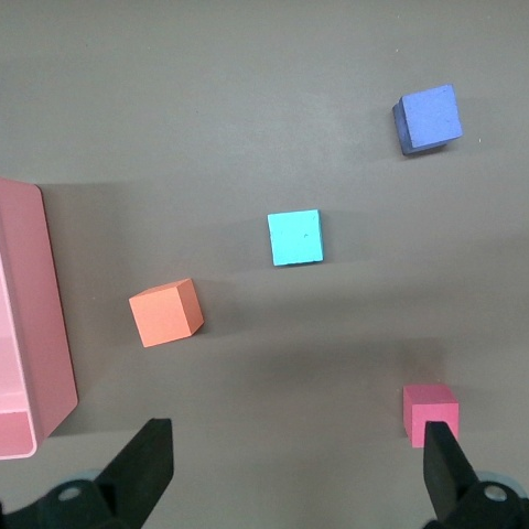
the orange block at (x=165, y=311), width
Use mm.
Approximately 79 millimeters.
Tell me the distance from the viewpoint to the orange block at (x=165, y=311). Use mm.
Approximately 503 millimeters.
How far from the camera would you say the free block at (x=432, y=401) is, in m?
Approximately 0.539 meters.
